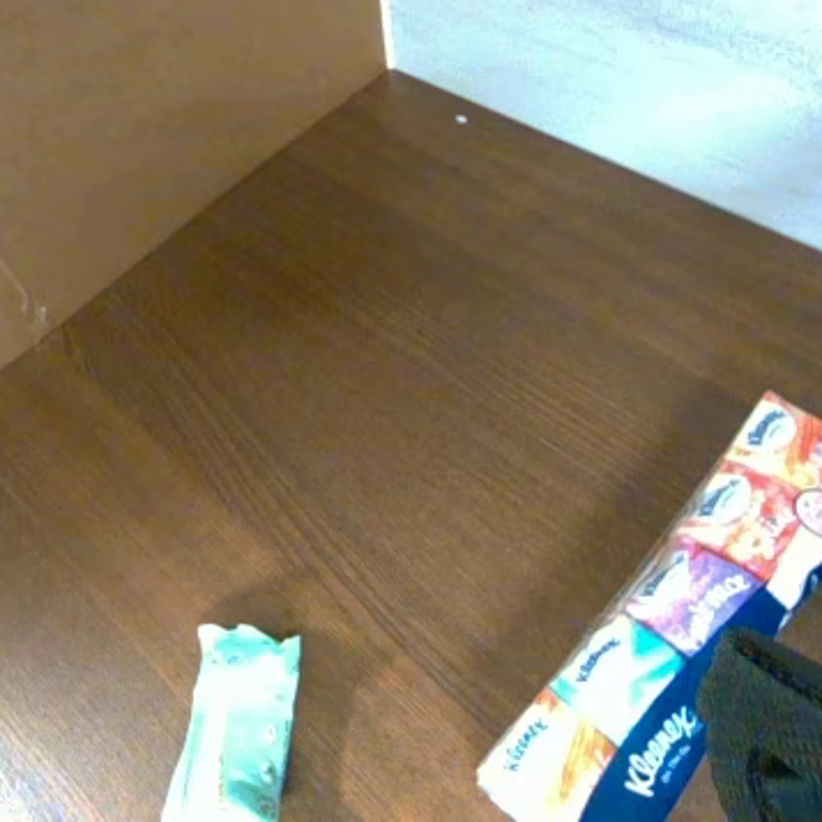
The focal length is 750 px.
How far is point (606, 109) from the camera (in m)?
0.59
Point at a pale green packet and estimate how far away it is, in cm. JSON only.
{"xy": [236, 751], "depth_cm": 38.1}
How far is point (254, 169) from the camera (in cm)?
68.7
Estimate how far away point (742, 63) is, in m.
0.49
